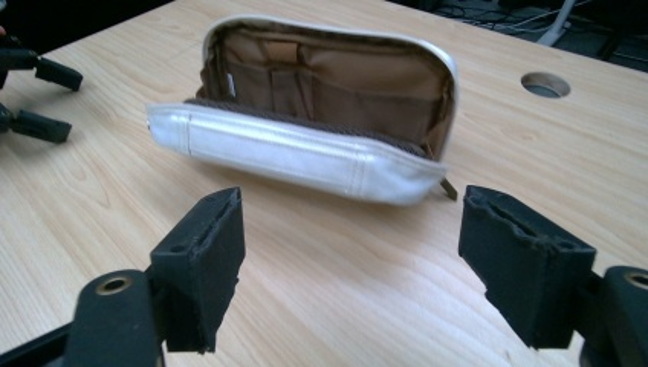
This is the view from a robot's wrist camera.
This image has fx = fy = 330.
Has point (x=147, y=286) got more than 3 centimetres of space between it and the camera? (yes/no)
Yes
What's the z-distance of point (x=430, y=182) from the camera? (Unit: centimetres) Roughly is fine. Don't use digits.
Twenty centimetres
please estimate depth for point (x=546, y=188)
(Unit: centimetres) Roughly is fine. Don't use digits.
Twenty-seven centimetres
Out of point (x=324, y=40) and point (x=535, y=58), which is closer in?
Point (x=324, y=40)
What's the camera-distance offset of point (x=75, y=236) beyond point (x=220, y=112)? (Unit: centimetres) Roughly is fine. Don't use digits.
Four centimetres
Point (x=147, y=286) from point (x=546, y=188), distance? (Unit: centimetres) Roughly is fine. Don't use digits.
Thirty-one centimetres
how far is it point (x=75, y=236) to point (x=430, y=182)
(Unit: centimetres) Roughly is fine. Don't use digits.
Twenty-seven centimetres
